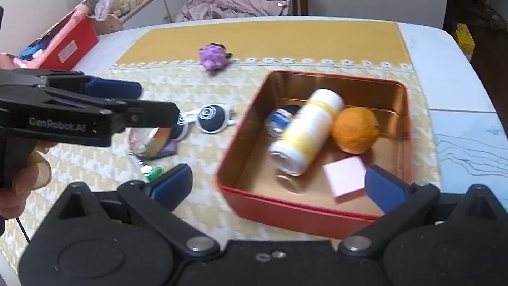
Tell me the distance from the viewpoint to the purple plush toy at column 213, row 57. Tell me briefly.
Answer: 461 mm.
What gripper opening do I need for the white bottle at column 306, row 134? Tell me briefly.
Answer: roughly 44 mm
Would the purple plush toy at column 213, row 57 go between two walls 33 mm apart? Write 1 for yes and 0 for no.
Answer: 0
How far is the white bottle at column 306, row 134 from where the picture was taken? Tell me briefly.
Answer: Its depth is about 283 mm.
